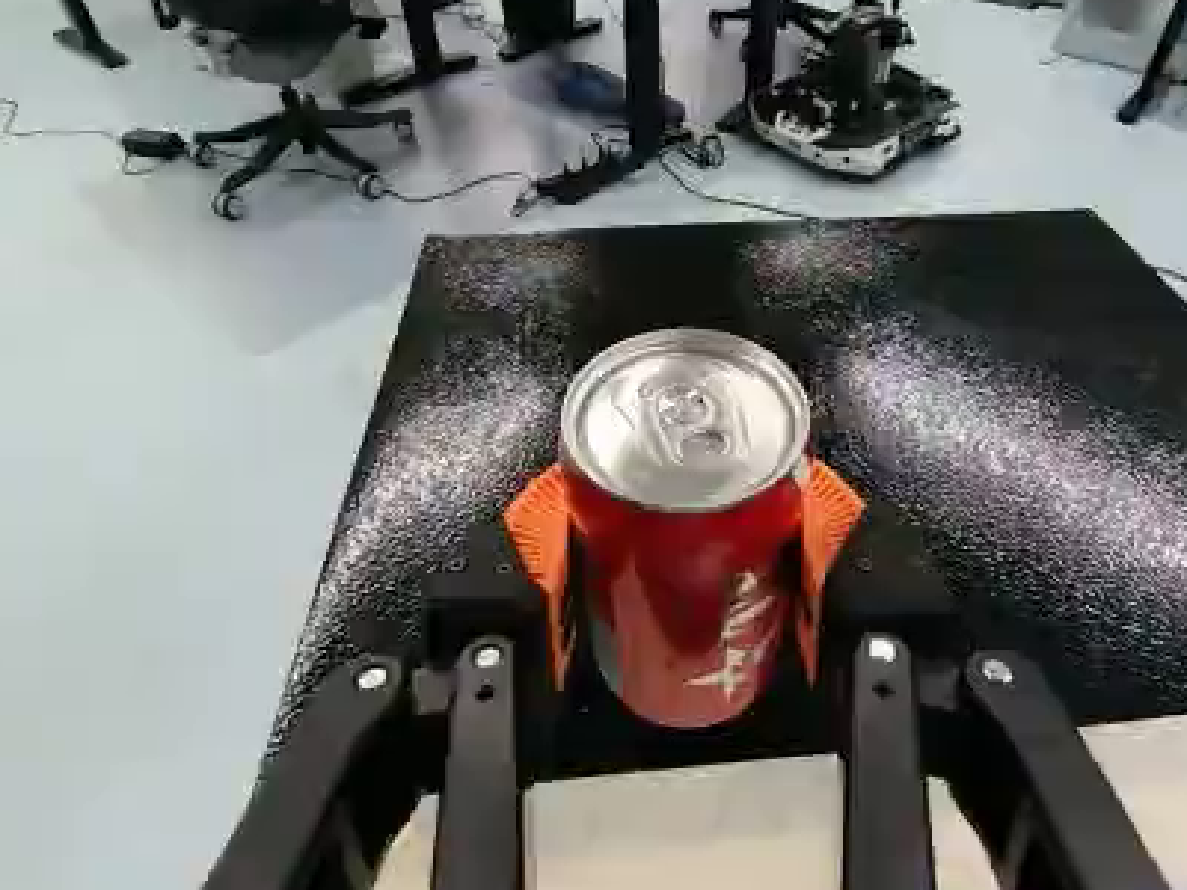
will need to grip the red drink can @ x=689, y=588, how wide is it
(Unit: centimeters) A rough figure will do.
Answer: roughly 5 cm
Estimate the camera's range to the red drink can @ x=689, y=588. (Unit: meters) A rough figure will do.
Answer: About 0.16 m from the camera.
